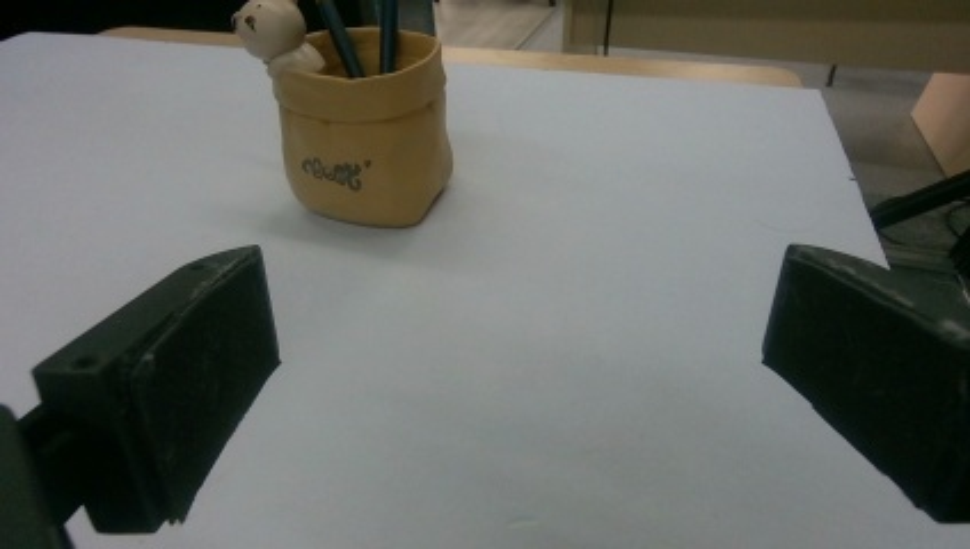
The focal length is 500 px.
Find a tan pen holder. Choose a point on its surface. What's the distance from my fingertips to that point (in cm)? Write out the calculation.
Where the fingertips would meet: at (523, 303), depth ≈ 11.2 cm
Tan pen holder: at (364, 131), depth ≈ 21.5 cm
Forward = object depth − fingertip depth = 21.5 − 11.2 = 10.3 cm
Right of the fingertips ≈ -6.1 cm
Down from the fingertips ≈ -6.8 cm
Straight-line distance = √(forward² + right² + down²) = √(10.3² + (-6.1)² + (-6.8)²) = 13.8 cm
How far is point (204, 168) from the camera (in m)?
0.311
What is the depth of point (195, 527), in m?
0.146
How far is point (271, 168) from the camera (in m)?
0.306
